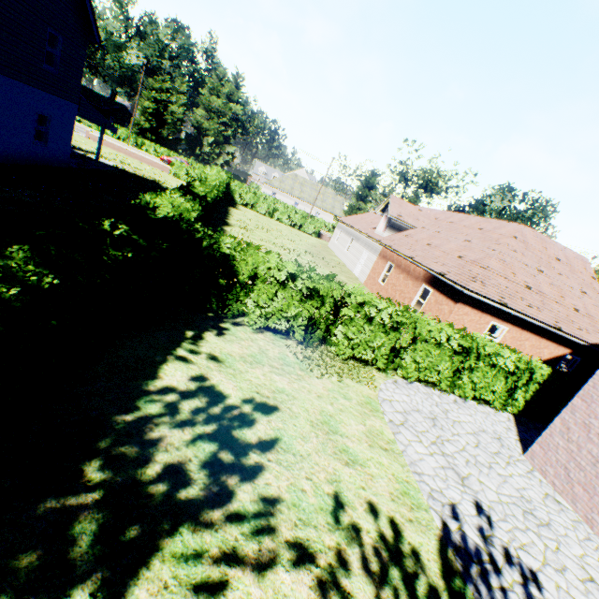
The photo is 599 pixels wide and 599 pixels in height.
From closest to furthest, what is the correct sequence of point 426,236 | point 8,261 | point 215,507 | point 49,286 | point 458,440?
point 8,261
point 49,286
point 215,507
point 458,440
point 426,236

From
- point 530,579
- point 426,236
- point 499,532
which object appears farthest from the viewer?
point 426,236

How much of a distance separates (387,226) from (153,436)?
22581mm

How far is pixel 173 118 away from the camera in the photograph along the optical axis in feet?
225

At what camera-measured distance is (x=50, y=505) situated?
10.9ft

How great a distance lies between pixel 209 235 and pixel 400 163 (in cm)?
5808

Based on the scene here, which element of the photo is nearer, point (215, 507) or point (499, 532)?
point (215, 507)

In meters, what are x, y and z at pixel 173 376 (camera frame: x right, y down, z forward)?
(-2.47, 1.52, 5.89)

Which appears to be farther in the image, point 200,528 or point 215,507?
point 215,507

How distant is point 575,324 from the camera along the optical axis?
591 inches

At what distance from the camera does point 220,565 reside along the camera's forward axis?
3465mm

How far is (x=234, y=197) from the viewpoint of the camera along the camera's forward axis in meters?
36.8

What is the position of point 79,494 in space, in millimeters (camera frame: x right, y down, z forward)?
(-2589, 2292, 3518)

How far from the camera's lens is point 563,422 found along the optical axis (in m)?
8.25

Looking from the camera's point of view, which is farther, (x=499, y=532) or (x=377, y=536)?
(x=499, y=532)

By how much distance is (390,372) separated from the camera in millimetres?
10383

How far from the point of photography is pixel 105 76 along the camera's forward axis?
66.2 meters

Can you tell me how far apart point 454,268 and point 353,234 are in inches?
625

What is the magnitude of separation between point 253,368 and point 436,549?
15.6 ft

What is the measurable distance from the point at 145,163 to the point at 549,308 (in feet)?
133

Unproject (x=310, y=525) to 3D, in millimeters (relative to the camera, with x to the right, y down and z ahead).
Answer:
(156, 3269, 4332)

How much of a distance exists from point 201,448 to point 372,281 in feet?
63.5

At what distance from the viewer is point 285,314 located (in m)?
8.75
